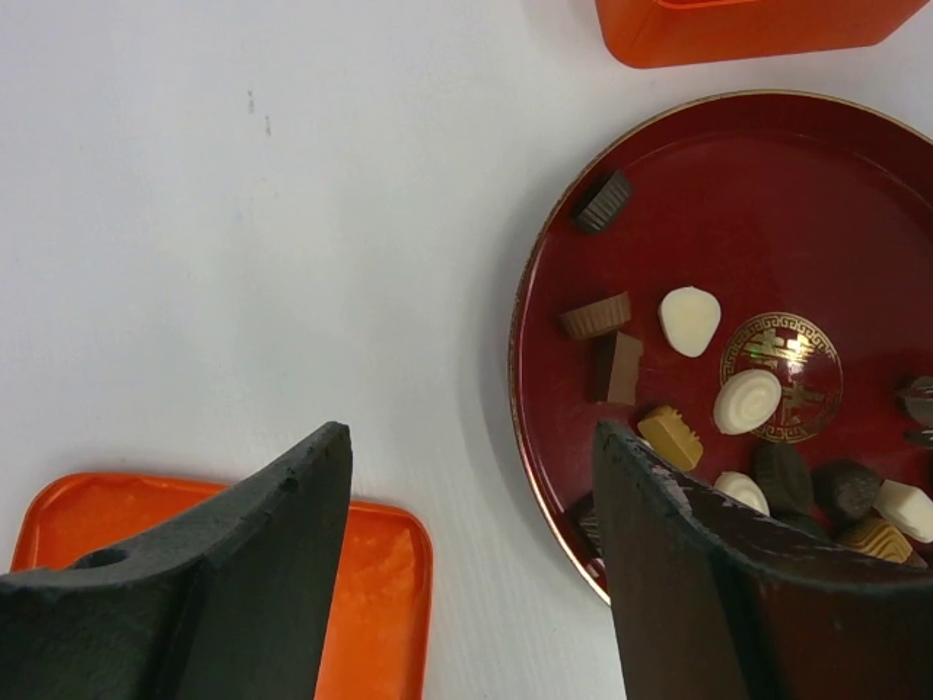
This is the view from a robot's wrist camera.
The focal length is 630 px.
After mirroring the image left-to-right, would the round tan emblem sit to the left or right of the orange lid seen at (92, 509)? Left.
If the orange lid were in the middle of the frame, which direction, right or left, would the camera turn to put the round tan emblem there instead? Right.
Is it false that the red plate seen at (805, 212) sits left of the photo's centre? Yes.
